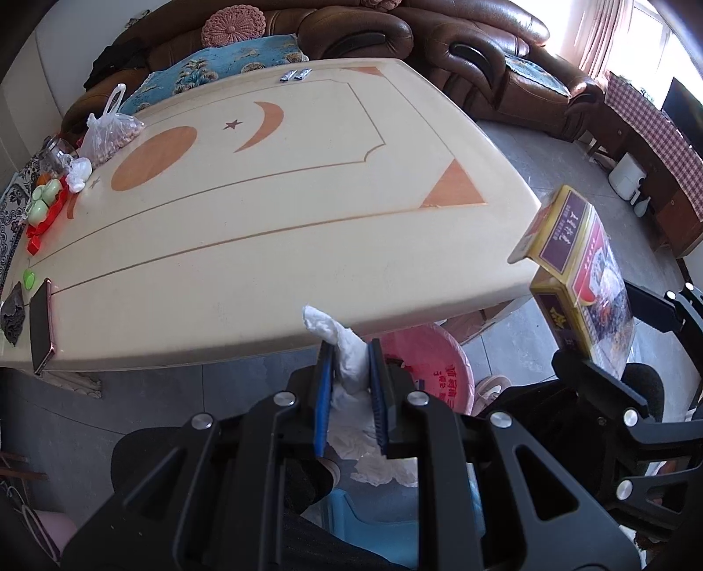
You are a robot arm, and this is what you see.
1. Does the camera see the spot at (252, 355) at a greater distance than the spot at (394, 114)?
No.
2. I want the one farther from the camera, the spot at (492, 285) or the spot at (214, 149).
The spot at (214, 149).
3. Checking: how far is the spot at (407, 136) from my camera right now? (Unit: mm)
About 382mm.
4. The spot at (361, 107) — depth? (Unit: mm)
About 428mm.
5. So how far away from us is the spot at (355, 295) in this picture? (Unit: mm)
About 252mm.
